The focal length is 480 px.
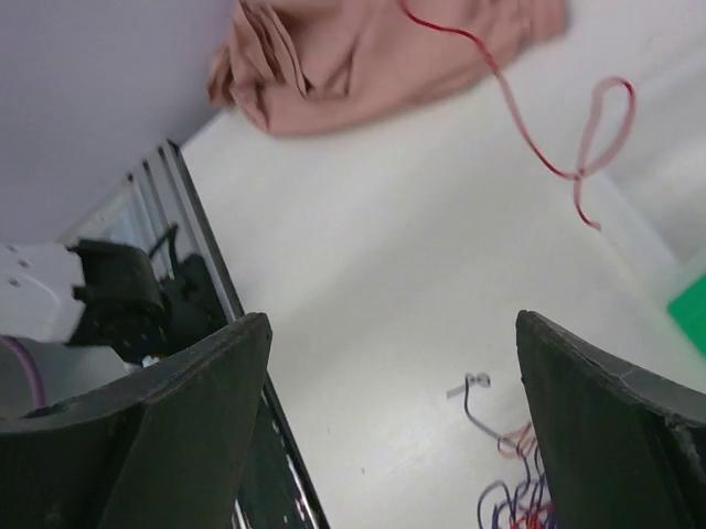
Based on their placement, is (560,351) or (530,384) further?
(530,384)

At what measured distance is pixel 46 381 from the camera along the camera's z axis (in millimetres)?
627

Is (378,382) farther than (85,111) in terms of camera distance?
No

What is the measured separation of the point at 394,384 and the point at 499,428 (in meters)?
0.092

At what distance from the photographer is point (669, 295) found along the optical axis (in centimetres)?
28.2

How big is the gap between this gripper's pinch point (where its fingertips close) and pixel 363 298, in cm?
28.8

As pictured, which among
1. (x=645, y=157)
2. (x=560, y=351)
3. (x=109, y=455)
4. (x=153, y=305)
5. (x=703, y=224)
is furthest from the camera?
(x=153, y=305)

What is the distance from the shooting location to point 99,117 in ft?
2.069

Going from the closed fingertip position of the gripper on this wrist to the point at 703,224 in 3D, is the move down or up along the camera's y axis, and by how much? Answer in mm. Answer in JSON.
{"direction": "up", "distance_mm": 46}

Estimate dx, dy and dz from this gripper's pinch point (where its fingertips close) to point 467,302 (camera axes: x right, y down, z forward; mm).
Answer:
(83, 14, 236)

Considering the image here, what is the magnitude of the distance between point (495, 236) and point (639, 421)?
33.5 centimetres

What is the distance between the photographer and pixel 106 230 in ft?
2.222

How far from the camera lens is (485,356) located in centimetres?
36.2

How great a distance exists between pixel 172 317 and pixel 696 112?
1.529ft

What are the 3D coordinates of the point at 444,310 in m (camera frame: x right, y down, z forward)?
(0.077, 0.038, 0.392)

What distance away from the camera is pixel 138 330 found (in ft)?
1.341

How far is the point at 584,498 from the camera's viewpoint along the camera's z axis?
0.092 meters

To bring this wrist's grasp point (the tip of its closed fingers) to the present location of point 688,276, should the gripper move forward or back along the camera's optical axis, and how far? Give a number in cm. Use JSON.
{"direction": "forward", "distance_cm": 11.8}

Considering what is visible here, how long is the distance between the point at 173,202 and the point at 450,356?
423 millimetres

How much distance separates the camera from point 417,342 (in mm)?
395

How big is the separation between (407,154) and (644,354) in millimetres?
276

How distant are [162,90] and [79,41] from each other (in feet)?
0.334

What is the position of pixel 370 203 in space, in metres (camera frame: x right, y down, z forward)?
(0.018, -0.060, 0.471)

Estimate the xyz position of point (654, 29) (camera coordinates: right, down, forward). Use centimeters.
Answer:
(25.9, -20.3, 38.5)

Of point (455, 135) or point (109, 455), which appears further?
point (455, 135)

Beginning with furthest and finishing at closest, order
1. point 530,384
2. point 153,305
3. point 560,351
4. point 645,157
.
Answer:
point 153,305 → point 645,157 → point 530,384 → point 560,351

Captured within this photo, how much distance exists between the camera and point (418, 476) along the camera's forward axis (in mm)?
356
